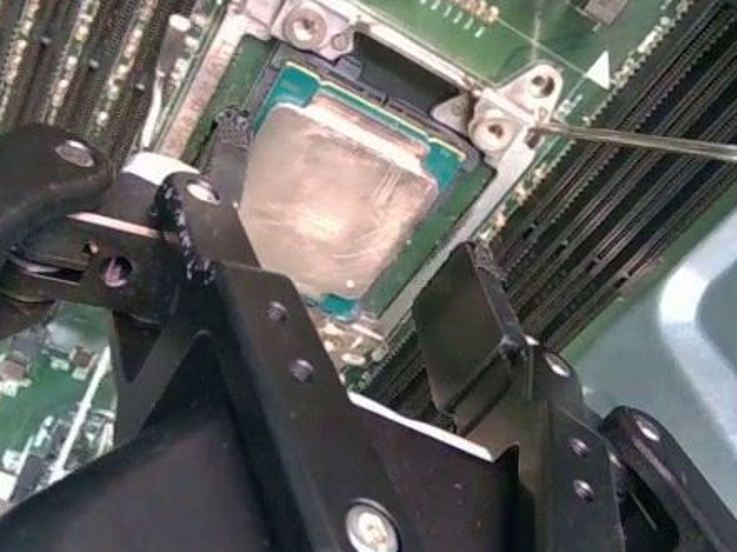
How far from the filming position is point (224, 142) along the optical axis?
0.431ft

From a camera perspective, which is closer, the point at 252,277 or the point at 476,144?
the point at 252,277

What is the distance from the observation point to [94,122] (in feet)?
0.454

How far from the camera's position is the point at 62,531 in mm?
53

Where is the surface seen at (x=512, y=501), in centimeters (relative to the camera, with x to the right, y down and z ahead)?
(1.8, 2.9, 8.8)

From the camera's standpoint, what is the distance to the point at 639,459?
109mm

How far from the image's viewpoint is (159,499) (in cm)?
6.0

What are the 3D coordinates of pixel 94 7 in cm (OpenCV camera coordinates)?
(-5.4, -5.3, 12.4)

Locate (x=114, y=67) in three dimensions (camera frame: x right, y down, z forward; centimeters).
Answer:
(-5.3, -4.4, 13.2)

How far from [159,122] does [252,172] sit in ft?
0.076

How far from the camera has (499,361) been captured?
0.394 feet

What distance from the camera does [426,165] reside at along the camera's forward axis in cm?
14.8

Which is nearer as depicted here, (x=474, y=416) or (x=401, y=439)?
(x=401, y=439)

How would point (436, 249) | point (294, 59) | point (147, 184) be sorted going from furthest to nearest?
point (436, 249)
point (294, 59)
point (147, 184)

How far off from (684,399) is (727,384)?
0.010 m

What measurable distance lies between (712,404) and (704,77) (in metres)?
0.073

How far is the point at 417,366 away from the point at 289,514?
129mm

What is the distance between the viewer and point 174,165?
0.120 meters

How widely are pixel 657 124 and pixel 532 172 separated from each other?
0.029 m

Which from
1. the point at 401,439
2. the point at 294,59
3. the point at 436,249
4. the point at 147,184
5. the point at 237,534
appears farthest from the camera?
the point at 436,249

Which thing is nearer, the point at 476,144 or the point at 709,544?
the point at 709,544

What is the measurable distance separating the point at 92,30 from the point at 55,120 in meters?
0.022

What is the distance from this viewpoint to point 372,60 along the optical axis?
0.138 meters
